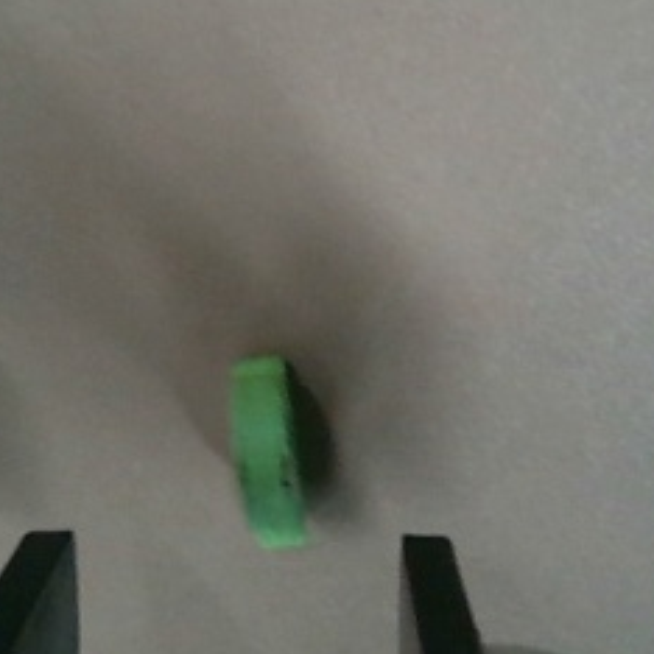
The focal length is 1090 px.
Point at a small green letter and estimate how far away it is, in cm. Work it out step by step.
Location: (272, 451)
Edge pixels: (257, 356), (275, 548)
Size in the image = √((275 - 257)² + (548 - 356)²) = 193 px
True size ≈ 3.0 cm
Depth = focal length · true size / size in the image = 1090 · 3.0 / 193 = 16.9 cm
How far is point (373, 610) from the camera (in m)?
0.184
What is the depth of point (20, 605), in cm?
13.6
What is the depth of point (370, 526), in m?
0.180
